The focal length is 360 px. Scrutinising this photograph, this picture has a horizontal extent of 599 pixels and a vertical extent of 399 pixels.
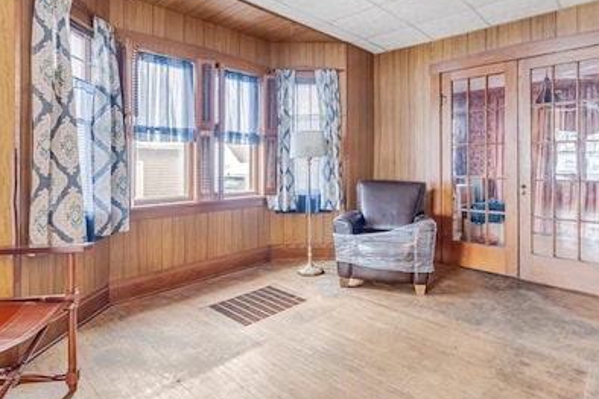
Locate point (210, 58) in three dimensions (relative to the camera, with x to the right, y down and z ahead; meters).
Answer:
(-0.90, -1.50, 3.79)

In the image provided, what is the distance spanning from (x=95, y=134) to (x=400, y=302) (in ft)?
9.29

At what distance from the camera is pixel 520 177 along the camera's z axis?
343cm

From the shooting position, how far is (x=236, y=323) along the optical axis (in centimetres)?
291

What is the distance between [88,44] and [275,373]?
9.34ft

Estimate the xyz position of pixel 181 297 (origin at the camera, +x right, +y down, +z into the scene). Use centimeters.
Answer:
(-100, 84, 347)

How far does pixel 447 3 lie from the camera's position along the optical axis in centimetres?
294

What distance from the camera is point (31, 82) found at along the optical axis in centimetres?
241

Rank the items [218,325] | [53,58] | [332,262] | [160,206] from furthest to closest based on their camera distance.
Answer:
[332,262]
[160,206]
[218,325]
[53,58]

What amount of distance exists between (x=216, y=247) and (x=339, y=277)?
136 cm

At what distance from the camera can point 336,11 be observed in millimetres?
3226

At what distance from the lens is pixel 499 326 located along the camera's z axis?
2631mm

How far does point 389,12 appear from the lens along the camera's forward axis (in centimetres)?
321

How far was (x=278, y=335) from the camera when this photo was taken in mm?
2687

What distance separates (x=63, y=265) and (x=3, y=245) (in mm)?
552

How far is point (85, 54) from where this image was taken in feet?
9.84

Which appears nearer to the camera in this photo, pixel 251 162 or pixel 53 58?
pixel 53 58

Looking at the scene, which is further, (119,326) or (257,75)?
(257,75)

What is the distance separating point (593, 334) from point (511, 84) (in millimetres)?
2327

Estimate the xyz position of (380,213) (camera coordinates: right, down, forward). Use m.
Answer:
(0.93, 0.14, 3.93)

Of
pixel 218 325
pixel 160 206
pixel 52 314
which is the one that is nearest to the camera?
pixel 52 314

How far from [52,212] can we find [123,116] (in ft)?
3.44

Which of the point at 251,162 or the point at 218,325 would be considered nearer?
the point at 218,325
